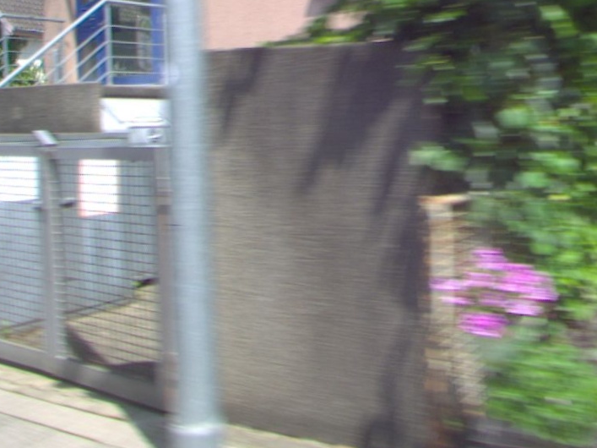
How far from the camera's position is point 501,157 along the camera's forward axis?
3315 millimetres

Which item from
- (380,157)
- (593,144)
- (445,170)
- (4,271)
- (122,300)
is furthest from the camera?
(122,300)

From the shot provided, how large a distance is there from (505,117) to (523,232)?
55 cm

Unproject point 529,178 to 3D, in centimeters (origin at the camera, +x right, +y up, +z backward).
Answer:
(107, 20, -370)

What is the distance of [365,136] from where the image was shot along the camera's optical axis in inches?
131

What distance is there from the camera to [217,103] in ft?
12.1

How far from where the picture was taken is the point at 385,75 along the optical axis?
10.6ft

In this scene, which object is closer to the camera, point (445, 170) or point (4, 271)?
point (445, 170)

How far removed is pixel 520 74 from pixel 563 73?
2.41 ft

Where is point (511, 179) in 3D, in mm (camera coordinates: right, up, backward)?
(873, 171, -3311)

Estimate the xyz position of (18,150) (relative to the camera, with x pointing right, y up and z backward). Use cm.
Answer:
(-179, 47, -565)

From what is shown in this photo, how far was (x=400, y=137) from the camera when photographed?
127 inches

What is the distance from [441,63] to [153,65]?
780 cm

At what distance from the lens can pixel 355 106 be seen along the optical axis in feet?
10.9

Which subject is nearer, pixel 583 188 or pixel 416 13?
pixel 416 13

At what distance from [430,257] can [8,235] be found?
9.71ft

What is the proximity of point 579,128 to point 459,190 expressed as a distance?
0.88m

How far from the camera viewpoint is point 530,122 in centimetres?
316

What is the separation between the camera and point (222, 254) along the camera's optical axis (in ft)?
12.4

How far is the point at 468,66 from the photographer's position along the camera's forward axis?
3.15 meters

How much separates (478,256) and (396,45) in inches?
34.3

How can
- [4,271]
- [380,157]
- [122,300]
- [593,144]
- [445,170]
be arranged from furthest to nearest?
[122,300] → [4,271] → [593,144] → [380,157] → [445,170]

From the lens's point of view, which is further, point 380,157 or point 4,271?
point 4,271
